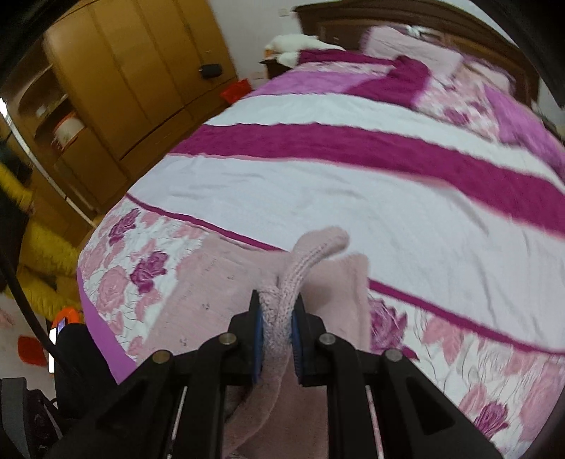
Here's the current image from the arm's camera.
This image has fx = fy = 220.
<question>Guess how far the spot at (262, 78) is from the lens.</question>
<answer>Along the camera's viewing axis, the spot at (262, 78) is 184.8cm out.</answer>
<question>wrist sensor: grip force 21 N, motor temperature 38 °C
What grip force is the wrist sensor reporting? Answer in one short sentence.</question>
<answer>The grip force is 21 N.</answer>
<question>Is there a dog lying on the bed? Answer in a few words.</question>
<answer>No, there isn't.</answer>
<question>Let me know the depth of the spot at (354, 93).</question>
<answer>From the lens, the spot at (354, 93) is about 57.1cm away.</answer>
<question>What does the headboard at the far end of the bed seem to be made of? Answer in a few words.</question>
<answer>Dark brown wood</answer>
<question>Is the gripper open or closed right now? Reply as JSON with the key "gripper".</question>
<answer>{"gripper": "closed"}</answer>
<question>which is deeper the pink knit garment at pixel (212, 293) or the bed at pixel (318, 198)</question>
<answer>When the pink knit garment at pixel (212, 293) and the bed at pixel (318, 198) are compared by camera distance, the farther is the bed.</answer>
